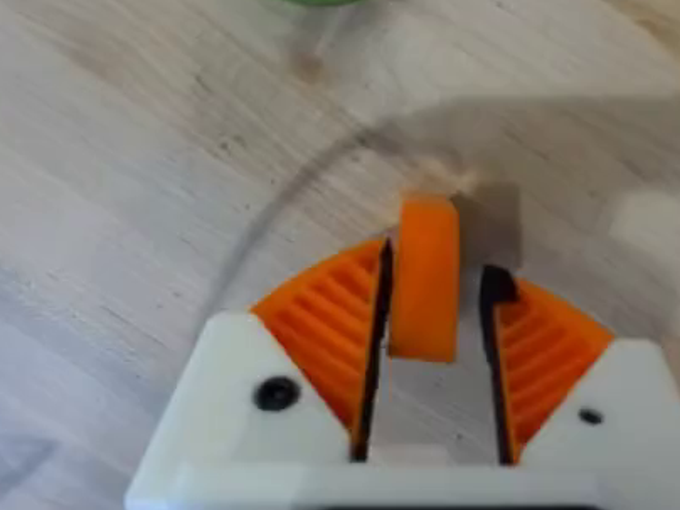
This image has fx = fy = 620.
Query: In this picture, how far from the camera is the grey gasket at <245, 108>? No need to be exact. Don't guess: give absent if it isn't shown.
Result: absent
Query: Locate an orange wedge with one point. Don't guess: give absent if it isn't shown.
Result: <423, 278>
